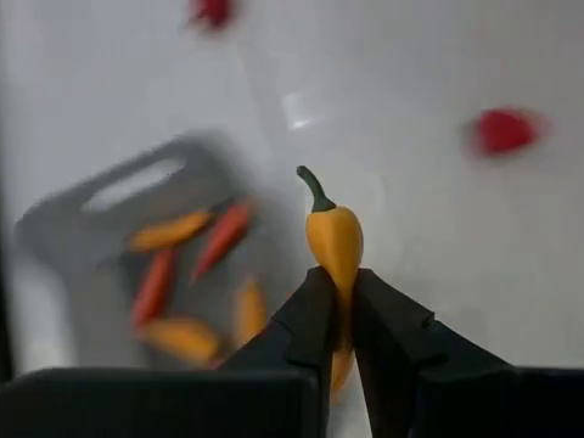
Input: I'd like to know the distance between the grey basket at (116,254) and the yellow-orange pepper at (333,241).
a. 9.7 in b. 2.9 in c. 5.3 in d. 17.8 in
Output: a.
Input: What's the as-the-crow-flies distance from the point at (507,225) to the point at (578,259)?
a. 0.8 in b. 1.7 in
Output: b.
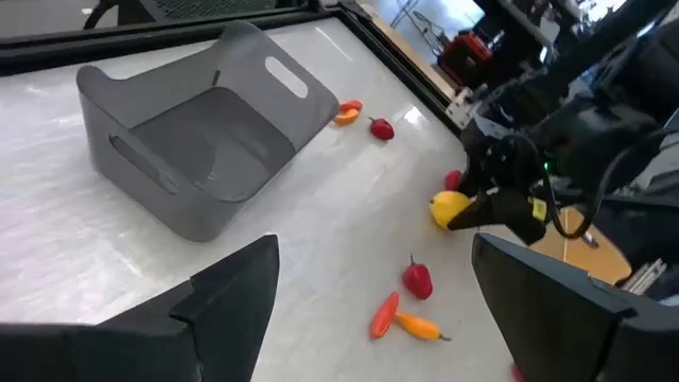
Input: I'd like to know the distance between the point at (382,326) and the fruit at (449,207).
a. 7.7 in b. 18.1 in c. 11.8 in d. 5.0 in
Output: a.
Input: What's the as-the-crow-flies distance from the point at (466,359) to the point at (15,157)?
a. 17.4 in b. 11.7 in c. 7.8 in
Output: a.
